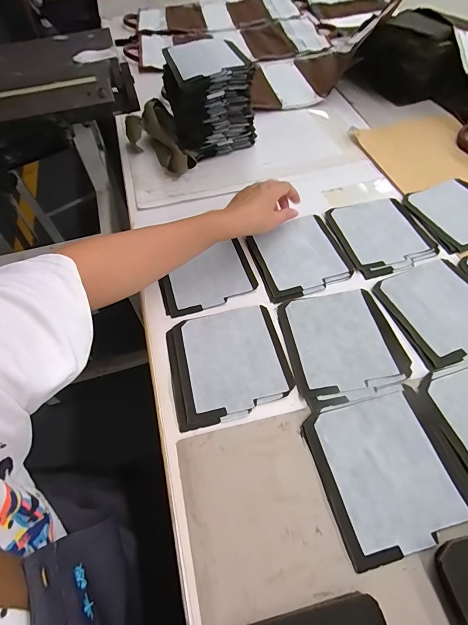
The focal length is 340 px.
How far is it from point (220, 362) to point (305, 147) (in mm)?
490

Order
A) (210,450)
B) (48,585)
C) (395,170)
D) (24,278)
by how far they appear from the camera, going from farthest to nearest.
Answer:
(395,170)
(210,450)
(24,278)
(48,585)

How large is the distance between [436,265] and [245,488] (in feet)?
1.29

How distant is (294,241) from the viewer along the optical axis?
0.52 m

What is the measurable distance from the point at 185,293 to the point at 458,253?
400 millimetres

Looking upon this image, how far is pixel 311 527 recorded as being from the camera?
1.025 feet

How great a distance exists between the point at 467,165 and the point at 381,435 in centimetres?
54.0

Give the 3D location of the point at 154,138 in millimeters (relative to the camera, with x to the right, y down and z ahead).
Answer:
(-159, -349, 680)

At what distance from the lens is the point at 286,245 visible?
1.674 ft

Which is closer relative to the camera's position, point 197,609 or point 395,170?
point 197,609

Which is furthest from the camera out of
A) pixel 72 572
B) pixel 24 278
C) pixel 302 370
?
pixel 302 370

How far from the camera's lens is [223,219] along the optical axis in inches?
17.34

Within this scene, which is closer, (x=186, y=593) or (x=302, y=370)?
(x=186, y=593)

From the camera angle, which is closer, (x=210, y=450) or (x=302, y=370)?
(x=210, y=450)

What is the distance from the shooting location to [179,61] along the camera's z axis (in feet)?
2.03

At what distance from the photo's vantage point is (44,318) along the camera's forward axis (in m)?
0.29

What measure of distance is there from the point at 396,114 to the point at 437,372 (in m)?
0.61

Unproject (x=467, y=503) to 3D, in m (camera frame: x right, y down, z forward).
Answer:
(0.216, 0.176, 0.313)

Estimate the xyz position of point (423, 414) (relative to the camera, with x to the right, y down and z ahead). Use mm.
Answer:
(202, 109, 361)

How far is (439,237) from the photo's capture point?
1.678 feet

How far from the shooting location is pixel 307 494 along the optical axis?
0.33m

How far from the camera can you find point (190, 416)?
0.37 meters

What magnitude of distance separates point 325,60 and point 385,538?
1032mm
